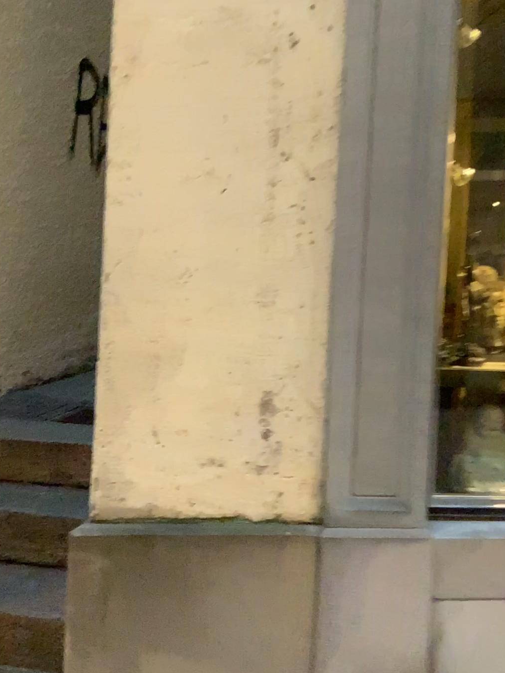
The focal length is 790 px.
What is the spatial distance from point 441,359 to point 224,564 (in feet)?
2.16

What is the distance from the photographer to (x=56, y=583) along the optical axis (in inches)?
101

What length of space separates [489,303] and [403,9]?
84 cm

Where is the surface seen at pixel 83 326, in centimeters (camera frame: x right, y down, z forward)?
(-95, -6, 442)

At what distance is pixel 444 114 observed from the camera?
5.79 ft

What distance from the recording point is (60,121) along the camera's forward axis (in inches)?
159

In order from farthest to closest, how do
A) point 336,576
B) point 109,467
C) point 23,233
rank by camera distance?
point 23,233, point 336,576, point 109,467

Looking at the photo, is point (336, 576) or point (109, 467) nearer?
point (109, 467)

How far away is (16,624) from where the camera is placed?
2389 millimetres

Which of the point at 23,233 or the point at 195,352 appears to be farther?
the point at 23,233

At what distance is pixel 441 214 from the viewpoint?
1765mm

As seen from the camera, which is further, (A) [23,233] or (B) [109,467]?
(A) [23,233]

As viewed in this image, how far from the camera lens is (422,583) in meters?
1.79

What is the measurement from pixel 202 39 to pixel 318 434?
906 mm

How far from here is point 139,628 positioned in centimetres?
172

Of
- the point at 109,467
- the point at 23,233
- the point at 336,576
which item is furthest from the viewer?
the point at 23,233

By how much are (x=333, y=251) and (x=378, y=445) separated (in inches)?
17.7

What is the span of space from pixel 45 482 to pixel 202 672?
1390 mm

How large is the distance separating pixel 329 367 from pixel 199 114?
628 mm

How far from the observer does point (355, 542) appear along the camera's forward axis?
178 centimetres

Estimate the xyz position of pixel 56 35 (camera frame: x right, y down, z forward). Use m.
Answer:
(-0.97, -1.50, 3.91)

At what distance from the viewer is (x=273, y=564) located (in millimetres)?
1757

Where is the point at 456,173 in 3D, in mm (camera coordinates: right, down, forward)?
(461, -369, 1798)
